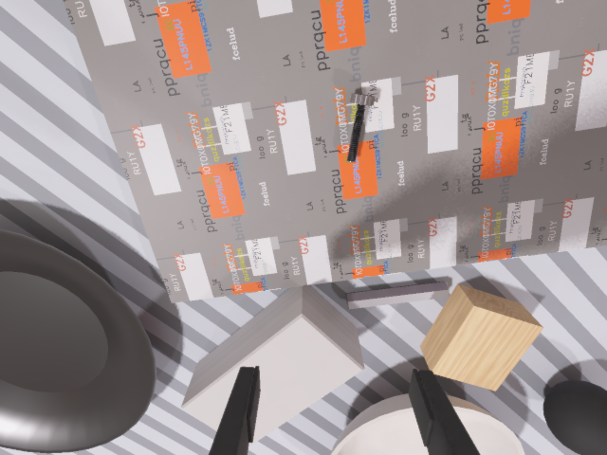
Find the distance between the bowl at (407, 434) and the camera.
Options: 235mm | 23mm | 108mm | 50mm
235mm
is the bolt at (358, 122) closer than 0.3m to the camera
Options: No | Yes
Yes
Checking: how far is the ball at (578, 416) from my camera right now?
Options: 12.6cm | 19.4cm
19.4cm
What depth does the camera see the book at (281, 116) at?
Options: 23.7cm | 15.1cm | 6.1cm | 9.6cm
15.1cm
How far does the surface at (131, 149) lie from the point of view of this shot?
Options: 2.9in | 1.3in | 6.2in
6.2in
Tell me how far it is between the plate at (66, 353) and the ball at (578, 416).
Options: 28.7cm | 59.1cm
28.7cm
